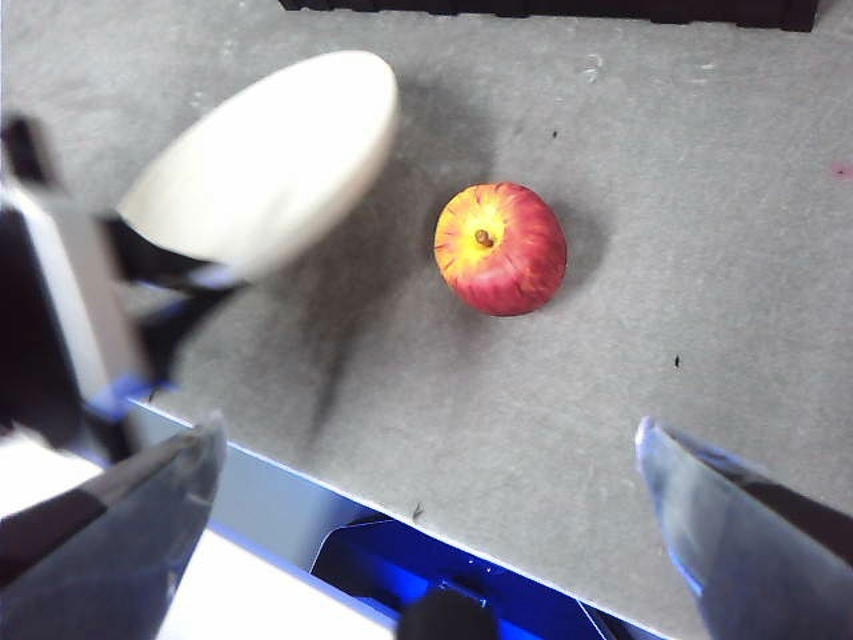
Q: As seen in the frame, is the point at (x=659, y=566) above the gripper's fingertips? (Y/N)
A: N
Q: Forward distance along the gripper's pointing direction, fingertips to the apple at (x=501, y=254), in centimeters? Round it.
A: 18
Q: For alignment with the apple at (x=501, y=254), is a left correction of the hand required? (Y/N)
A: N
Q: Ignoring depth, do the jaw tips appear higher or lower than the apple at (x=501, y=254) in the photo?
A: lower
